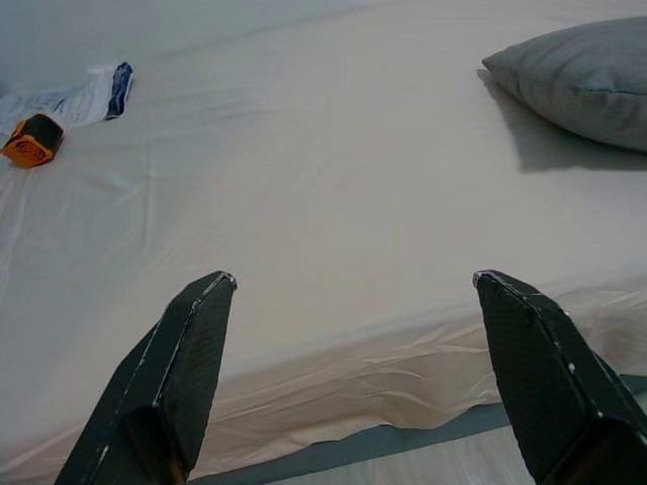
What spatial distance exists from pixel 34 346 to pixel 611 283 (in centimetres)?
67.1

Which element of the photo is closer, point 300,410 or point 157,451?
point 157,451

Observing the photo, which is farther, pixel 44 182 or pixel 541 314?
pixel 44 182

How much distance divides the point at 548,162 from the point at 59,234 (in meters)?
0.722

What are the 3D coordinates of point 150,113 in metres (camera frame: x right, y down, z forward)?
(-0.358, -0.259, 0.825)

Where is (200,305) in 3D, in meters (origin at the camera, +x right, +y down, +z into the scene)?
(-0.027, 0.013, 0.087)

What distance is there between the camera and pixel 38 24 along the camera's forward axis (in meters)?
0.877

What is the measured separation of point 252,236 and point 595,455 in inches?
19.10

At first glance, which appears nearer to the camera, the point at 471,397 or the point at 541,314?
the point at 541,314

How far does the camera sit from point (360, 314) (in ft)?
1.436

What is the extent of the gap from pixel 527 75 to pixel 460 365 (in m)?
0.371

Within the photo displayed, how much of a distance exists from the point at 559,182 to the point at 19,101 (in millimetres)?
1110

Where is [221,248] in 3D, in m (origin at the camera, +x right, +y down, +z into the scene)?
(-0.136, 0.008, 0.530)

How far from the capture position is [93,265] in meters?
0.574

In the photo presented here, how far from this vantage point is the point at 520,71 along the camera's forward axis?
542mm

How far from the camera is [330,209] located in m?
0.530

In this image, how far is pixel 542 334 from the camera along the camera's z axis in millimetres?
78

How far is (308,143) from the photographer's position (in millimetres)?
637

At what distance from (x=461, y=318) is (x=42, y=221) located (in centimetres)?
67.1

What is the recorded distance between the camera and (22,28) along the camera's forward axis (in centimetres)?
87.7

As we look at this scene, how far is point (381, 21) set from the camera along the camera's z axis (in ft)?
2.896

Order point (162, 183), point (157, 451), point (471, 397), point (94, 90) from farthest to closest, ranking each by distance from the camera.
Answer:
point (94, 90), point (162, 183), point (471, 397), point (157, 451)

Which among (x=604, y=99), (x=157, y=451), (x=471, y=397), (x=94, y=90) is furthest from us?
(x=94, y=90)
